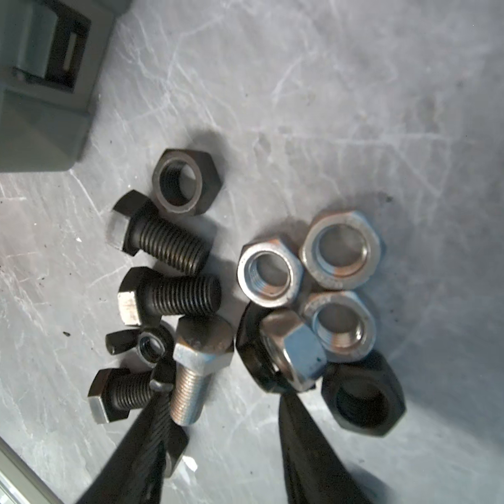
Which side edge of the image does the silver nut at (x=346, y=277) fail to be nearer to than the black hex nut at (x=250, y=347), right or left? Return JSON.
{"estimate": "left"}
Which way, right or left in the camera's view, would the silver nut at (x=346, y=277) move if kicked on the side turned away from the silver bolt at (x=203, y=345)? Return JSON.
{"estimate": "left"}
